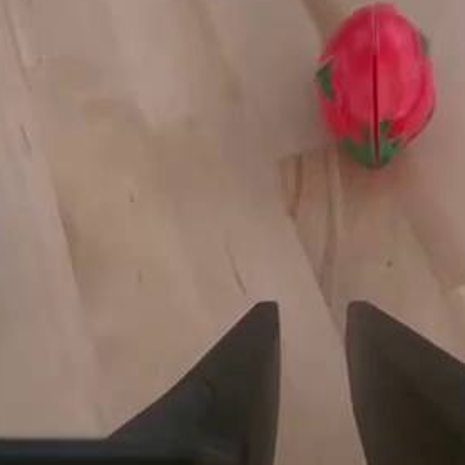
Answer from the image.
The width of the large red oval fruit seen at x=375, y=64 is fifty-two millimetres.
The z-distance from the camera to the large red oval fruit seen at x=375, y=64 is two hundred three millimetres.
